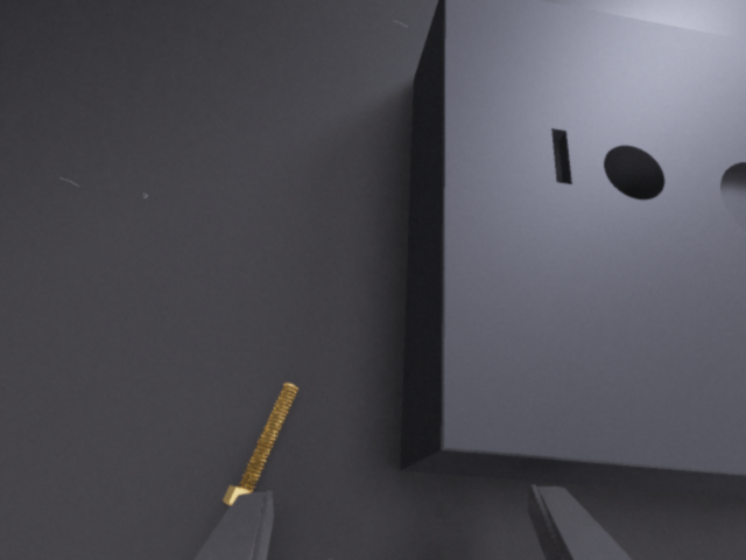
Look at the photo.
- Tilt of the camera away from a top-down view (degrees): 26 deg
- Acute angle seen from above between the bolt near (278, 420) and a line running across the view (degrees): 69 deg
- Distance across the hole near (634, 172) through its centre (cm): 2 centimetres
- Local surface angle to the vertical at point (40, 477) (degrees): 90 deg
